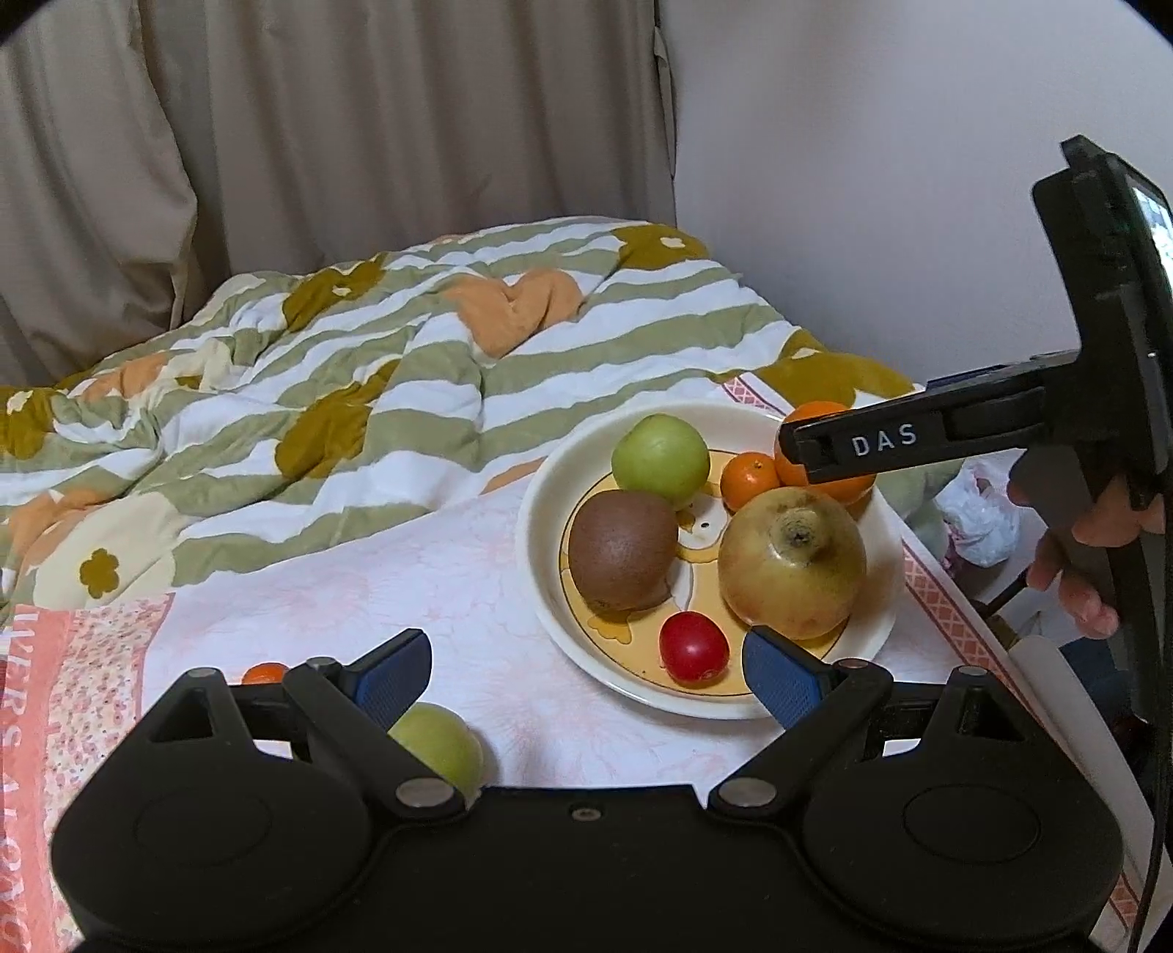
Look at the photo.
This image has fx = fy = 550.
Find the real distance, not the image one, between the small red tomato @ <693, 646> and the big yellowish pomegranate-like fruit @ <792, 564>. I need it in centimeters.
5.6 cm

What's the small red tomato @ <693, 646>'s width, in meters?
0.030 m

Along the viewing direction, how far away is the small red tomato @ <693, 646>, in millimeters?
233 mm

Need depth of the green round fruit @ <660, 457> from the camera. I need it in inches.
11.1 in

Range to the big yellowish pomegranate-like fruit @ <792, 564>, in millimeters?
223 mm

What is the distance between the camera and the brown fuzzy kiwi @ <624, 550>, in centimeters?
25.5 cm

